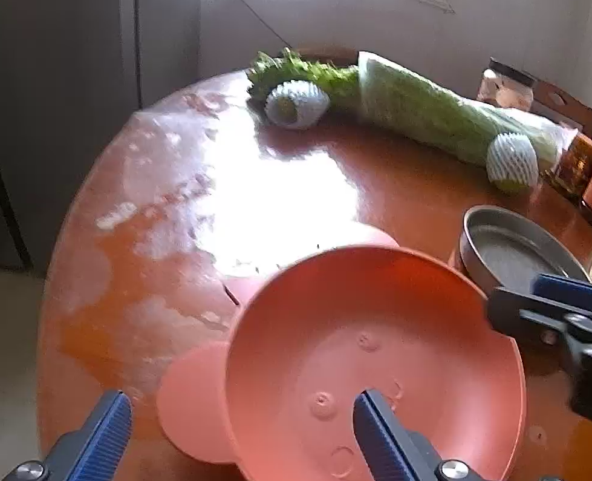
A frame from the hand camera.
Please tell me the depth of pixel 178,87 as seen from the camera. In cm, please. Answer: 107.4
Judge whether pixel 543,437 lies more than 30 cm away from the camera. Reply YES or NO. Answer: NO
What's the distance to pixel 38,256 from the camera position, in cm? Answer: 102.4
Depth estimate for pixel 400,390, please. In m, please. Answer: 0.157
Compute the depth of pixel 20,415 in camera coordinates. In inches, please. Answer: 27.5
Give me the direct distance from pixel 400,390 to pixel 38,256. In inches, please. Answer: 49.3
